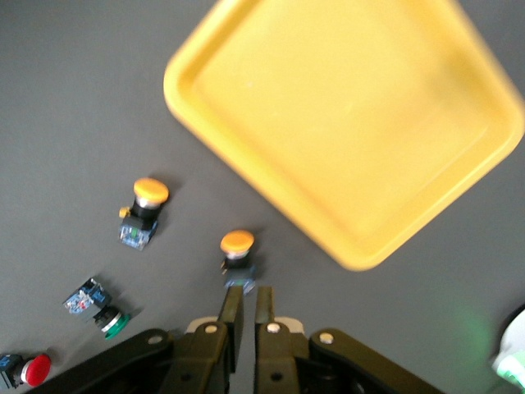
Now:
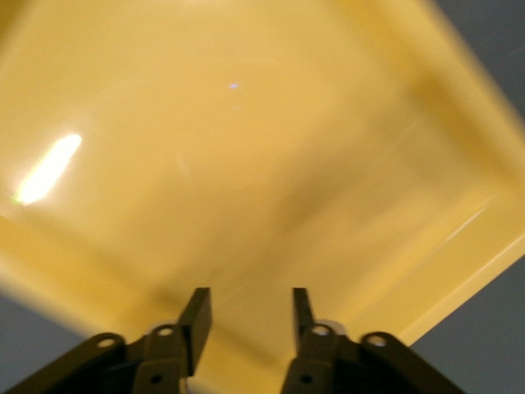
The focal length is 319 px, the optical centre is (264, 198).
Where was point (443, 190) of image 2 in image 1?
[460, 121]
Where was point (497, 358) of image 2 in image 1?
[488, 242]
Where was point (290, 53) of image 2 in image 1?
[383, 37]
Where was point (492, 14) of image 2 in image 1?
[492, 20]
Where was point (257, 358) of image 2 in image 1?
[340, 228]
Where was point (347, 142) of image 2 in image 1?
[408, 89]
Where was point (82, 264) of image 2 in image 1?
[253, 153]
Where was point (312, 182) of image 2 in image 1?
[386, 112]
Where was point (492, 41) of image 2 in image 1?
[492, 35]
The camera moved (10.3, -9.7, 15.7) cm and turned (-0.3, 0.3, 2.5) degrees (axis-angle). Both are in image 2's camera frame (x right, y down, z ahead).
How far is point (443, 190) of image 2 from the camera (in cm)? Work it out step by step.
Match in image 1: (460, 121)
Lens distortion: small
Corrected for the turn = (460, 121) rotated by (0.3, -0.3, -2.5) degrees = (454, 111)
Parallax in y = 111 - 190 = -79 px
Pixels from centre = 111 - 198 = -87 px
Depth = (focal length * move down - pixels from centre * move ahead) / parallax = (319 * (-9.7) - (-87) * 15.7) / (-79) = (-3094.3 - (-1365.9)) / (-79) = -1728.4 / (-79) = 21.9 cm
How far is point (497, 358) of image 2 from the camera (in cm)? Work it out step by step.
Match in image 1: (488, 242)
Lens distortion: small
Corrected for the turn = (488, 242) rotated by (0.3, -0.3, -2.5) degrees = (487, 230)
Parallax in y = 230 - 358 = -128 px
Pixels from centre = 230 - 198 = 32 px
Depth = (focal length * move down - pixels from centre * move ahead) / parallax = (319 * (-9.7) - 32 * 15.7) / (-128) = (-3094.3 - 502.4) / (-128) = -3596.7 / (-128) = 28.1 cm
